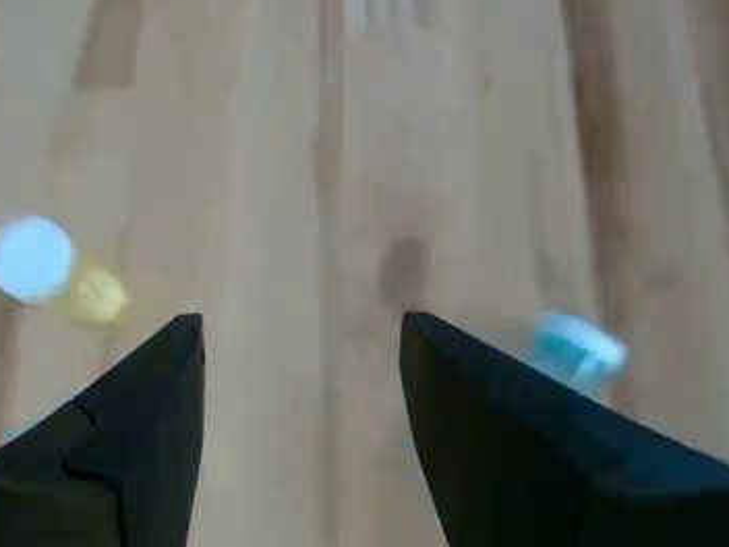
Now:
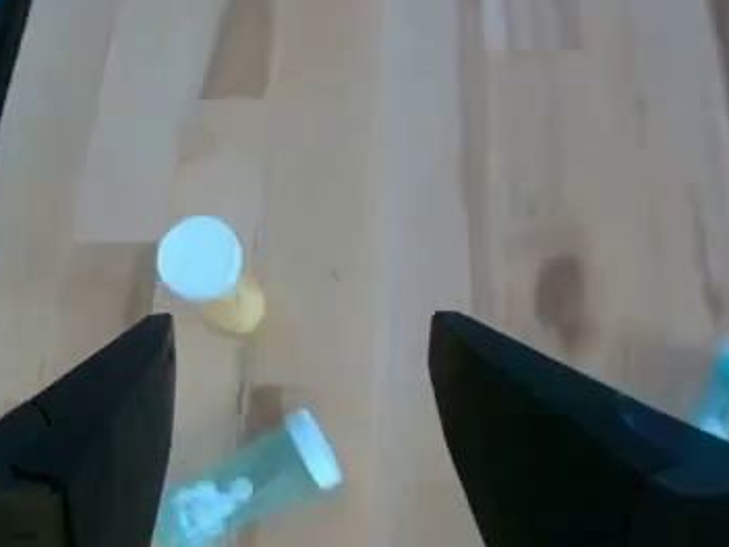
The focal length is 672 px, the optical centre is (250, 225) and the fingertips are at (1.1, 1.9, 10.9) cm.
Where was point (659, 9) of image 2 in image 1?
out of view
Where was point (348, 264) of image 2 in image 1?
[205, 253]
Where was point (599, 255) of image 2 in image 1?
[441, 235]
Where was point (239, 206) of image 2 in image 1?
[104, 199]
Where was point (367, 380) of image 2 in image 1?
[221, 364]
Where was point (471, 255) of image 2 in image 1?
[320, 240]
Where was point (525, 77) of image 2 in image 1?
[380, 60]
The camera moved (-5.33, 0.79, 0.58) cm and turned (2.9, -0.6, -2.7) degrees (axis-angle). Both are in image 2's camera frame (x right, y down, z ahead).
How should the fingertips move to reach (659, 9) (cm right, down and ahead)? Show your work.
In image 1: out of view, so can't triangulate
Estimated depth ≈ 27.2 cm
Right of the camera ≈ 16.8 cm
Down from the camera ≈ -8.9 cm
From the fingertips = (right, down, depth) − fingertips = (16.8, -8.9, 27.2) − (1.1, 1.9, 10.9) = (15.7, -10.8, 16.3) cm
Between the fingers? no
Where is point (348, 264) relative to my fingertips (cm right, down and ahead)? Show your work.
In image 1: (205, 253)
Lens distortion: small
Corrected for the turn = (205, 253) rotated by (-2.9, 0.6, 2.7) degrees = (210, 285)
Parallax in x = 210 − 348 = -138 px
Pixels from centre = 210 − 250 = -40 px
Depth = (focal length × move right − pixels from centre × move ahead) ÷ parallax = (672 × (-5.33) − (-40) × 0.58) ÷ (-138) = (-3581.76 − (-23.2)) ÷ (-138) = -3558.56 ÷ (-138) = 25.8 cm
Right of the camera = (x − centre x) × depth ÷ focal length = (348 − 250) × 25.8 ÷ 672 = 3.8 cm
Down from the camera = (y − centre y) × depth ÷ focal length = (264 − 225) × 25.8 ÷ 672 = 1.5 cm
From the fingertips = (right, down, depth) − fingertips = (3.8, 1.5, 25.8) − (1.1, 1.9, 10.9) = (2.7, -0.4, 14.9) cm
Between the fingers? no
